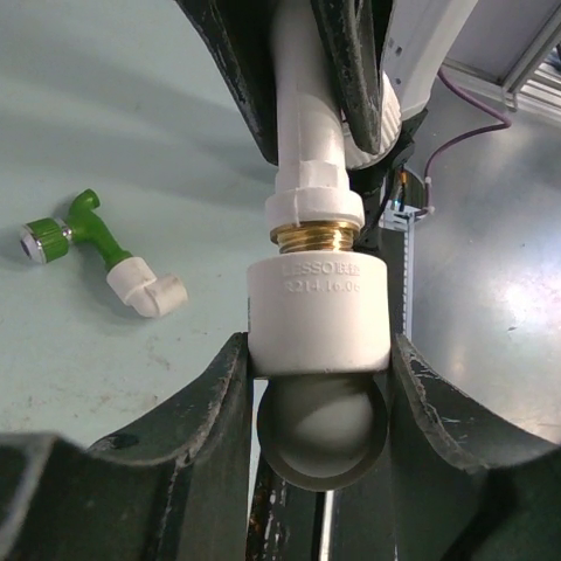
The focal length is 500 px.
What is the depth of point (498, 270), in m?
0.64
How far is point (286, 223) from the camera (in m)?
0.13
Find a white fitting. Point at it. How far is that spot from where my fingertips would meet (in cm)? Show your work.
Where the fingertips would meet: at (327, 341), depth ~ 14.9 cm
White fitting: at (154, 295), depth ~ 45.2 cm
Ahead = object depth - fingertip depth = 45.2 - 14.9 = 30.3 cm
Right of the fingertips ~ -16.0 cm
Down from the fingertips ~ -0.6 cm
Total distance = sqrt(ahead**2 + right**2 + down**2) = sqrt(30.3**2 + (-16.0)**2 + (-0.6)**2) = 34.3 cm
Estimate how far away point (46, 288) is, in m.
0.46
